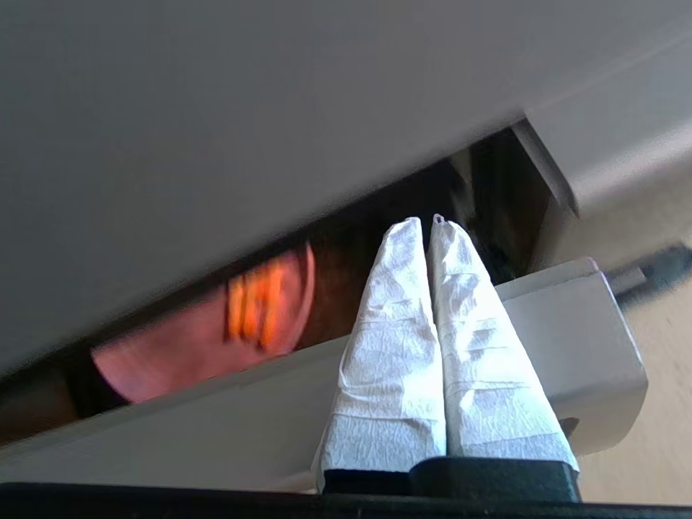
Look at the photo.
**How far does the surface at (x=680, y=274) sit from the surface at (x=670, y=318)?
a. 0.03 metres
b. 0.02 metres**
a

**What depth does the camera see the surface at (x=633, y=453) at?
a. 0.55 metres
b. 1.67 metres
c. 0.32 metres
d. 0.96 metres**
c

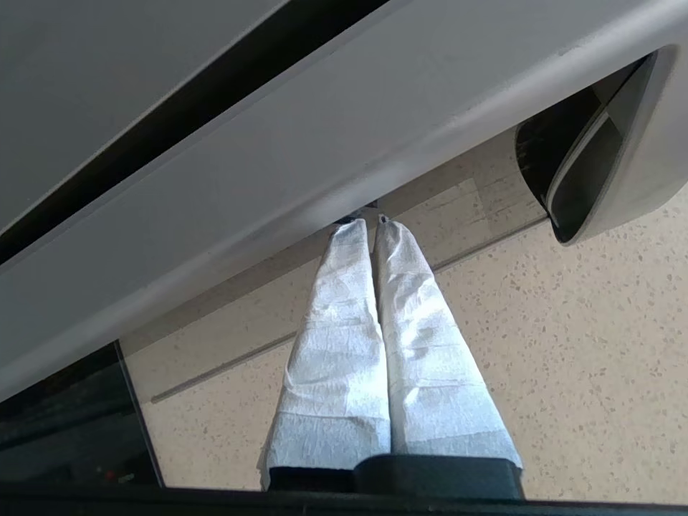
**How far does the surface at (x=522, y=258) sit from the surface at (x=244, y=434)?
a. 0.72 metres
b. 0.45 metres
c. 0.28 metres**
c

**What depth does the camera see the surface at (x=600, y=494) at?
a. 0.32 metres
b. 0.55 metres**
a

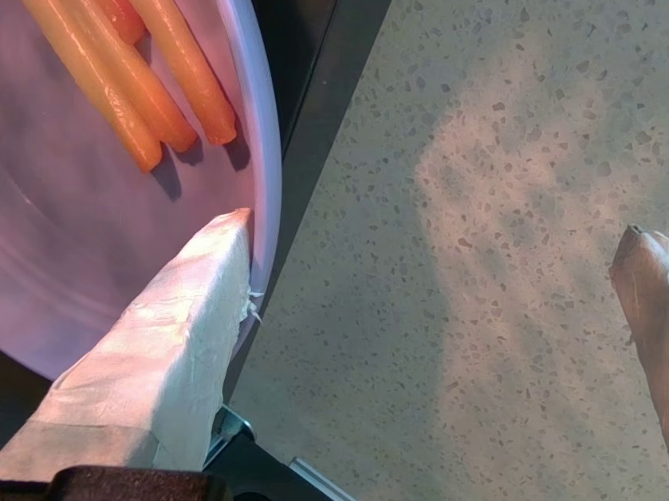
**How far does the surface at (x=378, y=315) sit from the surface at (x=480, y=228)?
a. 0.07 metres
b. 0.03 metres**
a

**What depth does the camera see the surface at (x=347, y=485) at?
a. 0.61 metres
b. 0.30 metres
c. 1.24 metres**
b

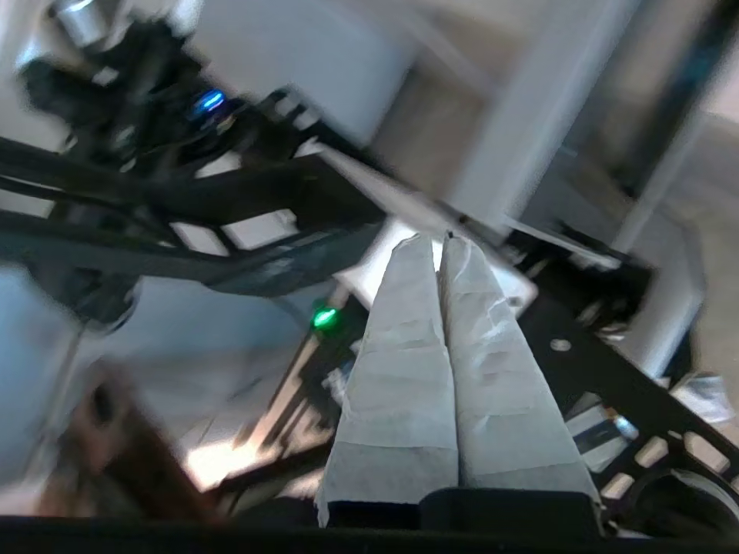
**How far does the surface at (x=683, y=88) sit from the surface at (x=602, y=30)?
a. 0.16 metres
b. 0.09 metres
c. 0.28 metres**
b

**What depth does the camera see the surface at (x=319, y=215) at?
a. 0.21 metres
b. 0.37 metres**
b

